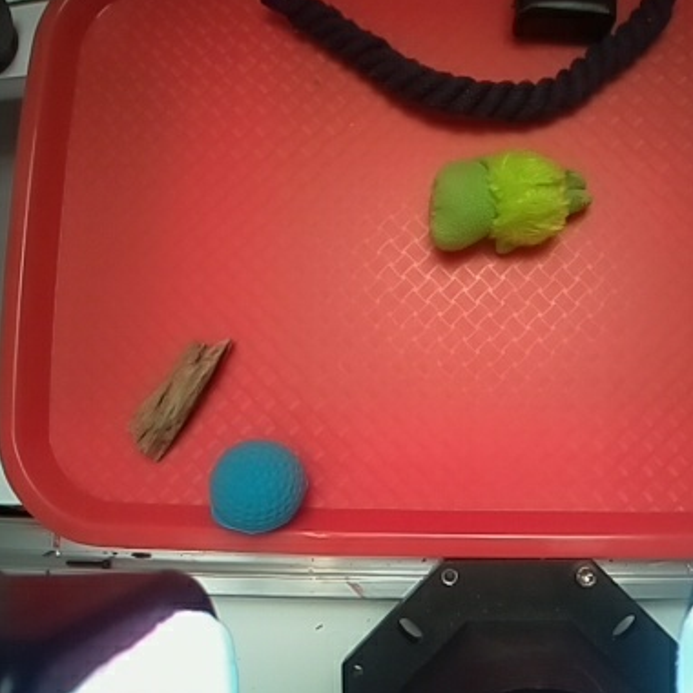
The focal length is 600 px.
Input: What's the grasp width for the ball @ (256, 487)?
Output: In reality, the ball @ (256, 487) is 4.2 centimetres wide.
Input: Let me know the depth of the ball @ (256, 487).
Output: Looking through the camera, the ball @ (256, 487) is about 25.4 centimetres away.
